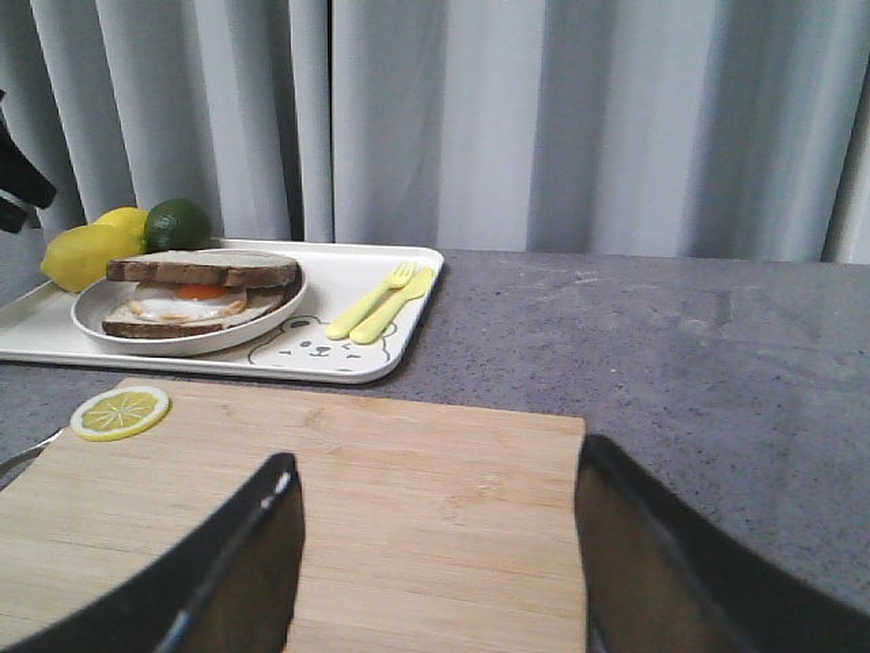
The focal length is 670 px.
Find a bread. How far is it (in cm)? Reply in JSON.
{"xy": [246, 268], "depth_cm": 56.7}
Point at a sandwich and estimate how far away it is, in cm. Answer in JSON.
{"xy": [188, 293], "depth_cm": 57.9}
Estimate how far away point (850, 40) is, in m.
0.599
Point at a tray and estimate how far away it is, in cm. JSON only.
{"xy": [37, 329], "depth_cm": 58.9}
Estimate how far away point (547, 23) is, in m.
0.652
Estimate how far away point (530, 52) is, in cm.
66.7
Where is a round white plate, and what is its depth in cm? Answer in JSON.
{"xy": [103, 295], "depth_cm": 61.5}
